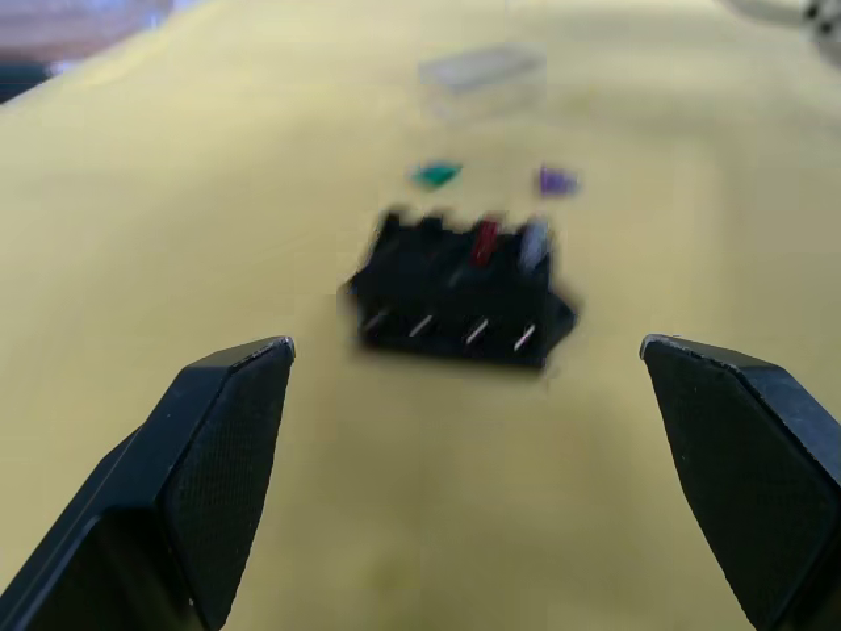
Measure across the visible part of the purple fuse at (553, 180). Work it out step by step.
Actual size ≈ 1.8 cm
Opposite edges: (539, 180), (576, 180)
Size in the image = 576 − 539 = 37 px
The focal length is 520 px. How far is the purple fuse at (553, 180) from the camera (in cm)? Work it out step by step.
Distance = focal length × actual size / size in the image = 520 × 1.8 / 37 = 25.3 cm
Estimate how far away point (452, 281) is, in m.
0.16
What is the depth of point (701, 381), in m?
0.08
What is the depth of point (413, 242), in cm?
17.2
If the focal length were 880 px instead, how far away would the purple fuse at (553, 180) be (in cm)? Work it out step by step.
Distance = focal length × actual size / size in the image = 880 × 1.8 / 37 = 42.8 cm
